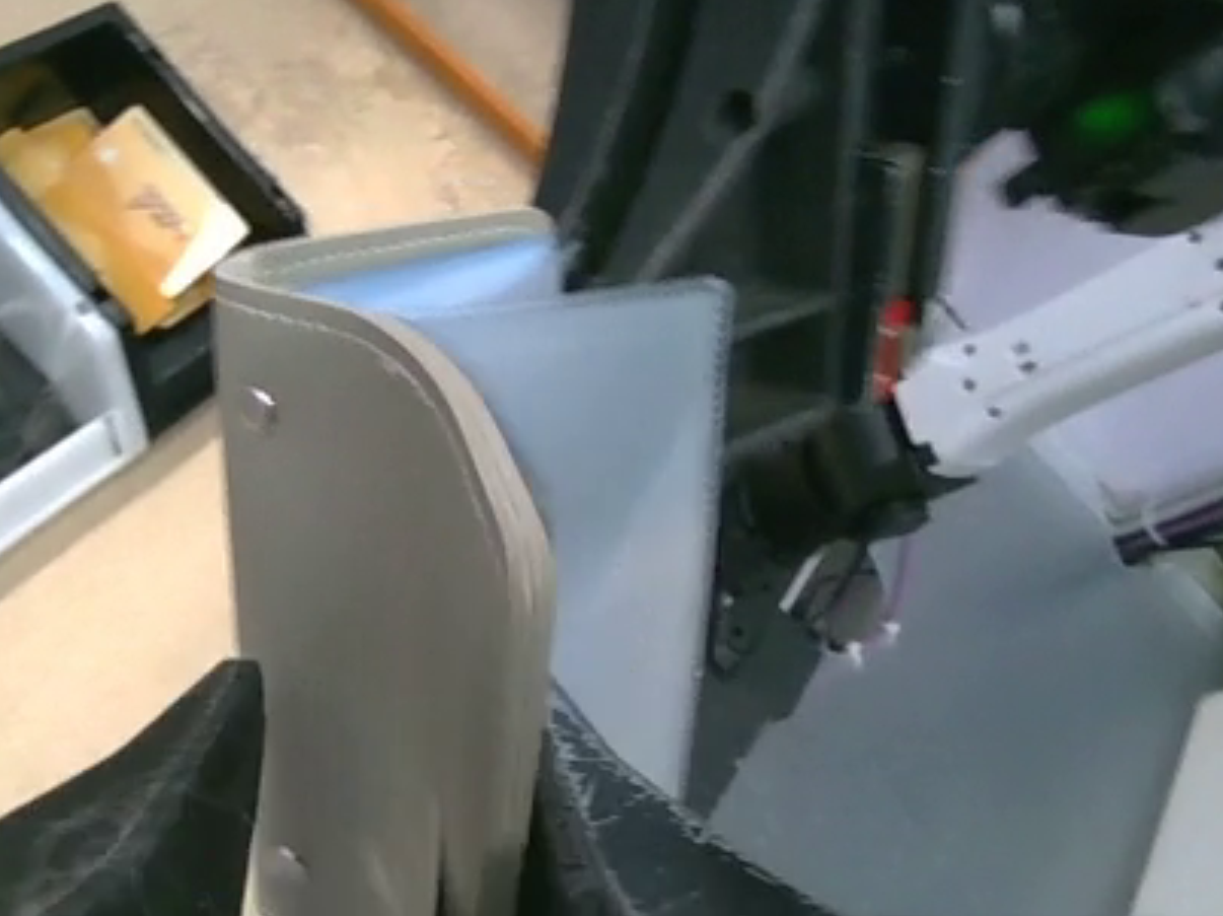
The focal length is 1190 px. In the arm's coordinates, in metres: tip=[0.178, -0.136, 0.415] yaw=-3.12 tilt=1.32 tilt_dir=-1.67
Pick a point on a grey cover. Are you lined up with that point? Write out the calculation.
Grey cover: at (473, 448)
Going straight down, the gripper lands at: (384, 687)
Gap right in the picture ≈ -0.008 m (as if seen from straight overhead; perspective puts the point's pixel right of the landing spot)
Gap up in the picture ≈ 0.012 m
Picture right, in the arm's axes = (cos(yaw), sin(yaw)) = (cos(-3.12), sin(-3.12)) = (-1.000, -0.022)
Picture up, in the arm's axes = (-sin(yaw), cos(yaw)) = (0.022, -1.000)
Move = gap right * picture right + gap up * picture up = -0.008 * (-1.000, -0.022) + 0.012 * (0.022, -1.000) = (0.008, -0.012) m
New position = tip + move = (0.178, -0.136) + (0.008, -0.012) = (0.186, -0.148) m
Distance to move = sqrt(0.008^2 + (-0.012)^2) = 0.014 m
Lined up (within 0.02 m)? 0.014 < 0.02, so yes
